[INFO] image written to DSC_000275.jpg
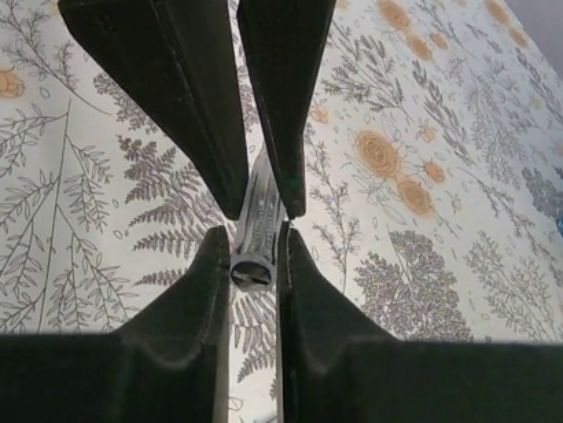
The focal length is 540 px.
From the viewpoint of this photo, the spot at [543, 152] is 52.3 centimeters away.
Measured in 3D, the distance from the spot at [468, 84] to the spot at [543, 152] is 9.8 centimeters.
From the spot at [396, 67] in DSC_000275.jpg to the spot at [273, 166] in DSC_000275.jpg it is 34.3 centimeters.
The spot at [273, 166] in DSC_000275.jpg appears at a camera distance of 14.9 centimeters.
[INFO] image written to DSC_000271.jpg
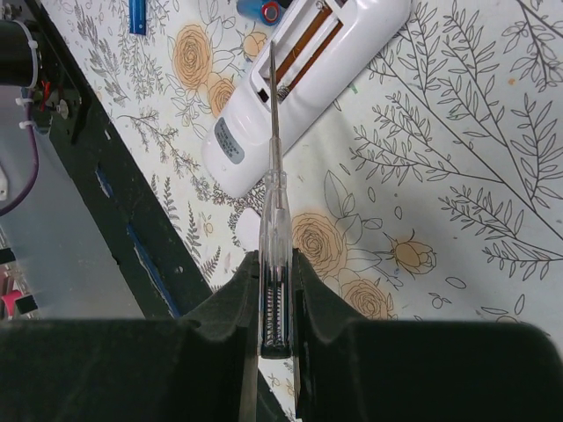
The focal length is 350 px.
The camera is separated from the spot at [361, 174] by 17.0 centimeters.
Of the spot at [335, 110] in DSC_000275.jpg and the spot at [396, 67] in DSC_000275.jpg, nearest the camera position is the spot at [335, 110] in DSC_000275.jpg.
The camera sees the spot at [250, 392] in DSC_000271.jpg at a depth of 8.2 centimeters.
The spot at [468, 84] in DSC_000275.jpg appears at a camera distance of 51.1 centimeters.
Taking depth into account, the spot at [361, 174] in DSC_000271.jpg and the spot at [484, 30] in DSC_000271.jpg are 7.4 centimeters apart.
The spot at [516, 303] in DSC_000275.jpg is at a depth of 39.8 centimeters.
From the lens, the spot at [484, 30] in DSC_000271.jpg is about 12.6 centimeters away.
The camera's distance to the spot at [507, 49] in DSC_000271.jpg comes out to 12.3 centimeters.
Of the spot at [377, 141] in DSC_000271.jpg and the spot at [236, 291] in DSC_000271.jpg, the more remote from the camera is the spot at [377, 141] in DSC_000271.jpg.
